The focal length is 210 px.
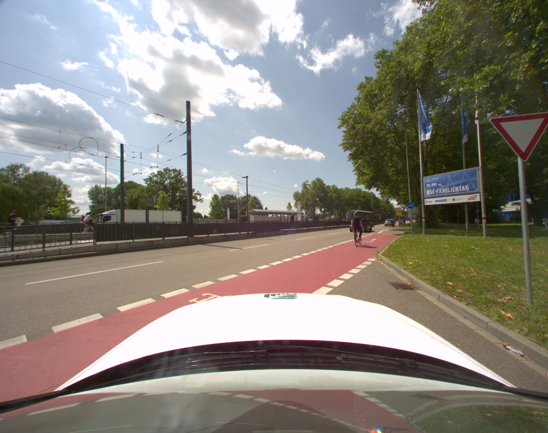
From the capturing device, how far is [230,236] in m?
14.8

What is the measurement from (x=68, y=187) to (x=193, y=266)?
37.5 m

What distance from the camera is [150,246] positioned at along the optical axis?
10405 millimetres

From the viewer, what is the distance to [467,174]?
43.1 feet

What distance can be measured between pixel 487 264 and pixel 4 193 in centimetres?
6819

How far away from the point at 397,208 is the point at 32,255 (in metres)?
39.8

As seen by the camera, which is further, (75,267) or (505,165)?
(505,165)

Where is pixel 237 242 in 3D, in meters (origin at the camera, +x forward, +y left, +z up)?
(13.18, 2.60, -1.72)

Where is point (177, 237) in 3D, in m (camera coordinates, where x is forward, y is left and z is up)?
(12.16, 5.97, -1.33)

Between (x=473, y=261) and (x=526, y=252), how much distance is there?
2481mm

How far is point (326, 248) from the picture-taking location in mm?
10209

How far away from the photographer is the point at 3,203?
127 ft

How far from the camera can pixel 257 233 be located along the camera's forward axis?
56.4 ft

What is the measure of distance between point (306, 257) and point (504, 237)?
485 inches

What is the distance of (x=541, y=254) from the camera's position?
6.48m

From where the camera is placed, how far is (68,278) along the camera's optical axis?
5218 millimetres

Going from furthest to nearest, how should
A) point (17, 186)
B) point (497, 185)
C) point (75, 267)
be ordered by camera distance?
point (17, 186) → point (497, 185) → point (75, 267)

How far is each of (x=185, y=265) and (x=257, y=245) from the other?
5255 mm

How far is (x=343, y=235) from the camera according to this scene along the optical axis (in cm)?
1817

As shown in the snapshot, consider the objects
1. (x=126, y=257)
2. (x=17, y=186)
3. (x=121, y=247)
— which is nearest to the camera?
(x=126, y=257)

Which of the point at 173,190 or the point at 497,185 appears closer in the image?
the point at 497,185

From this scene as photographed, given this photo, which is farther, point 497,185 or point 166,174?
point 166,174

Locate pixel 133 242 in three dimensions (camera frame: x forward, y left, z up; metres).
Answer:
(9.88, 6.94, -1.29)
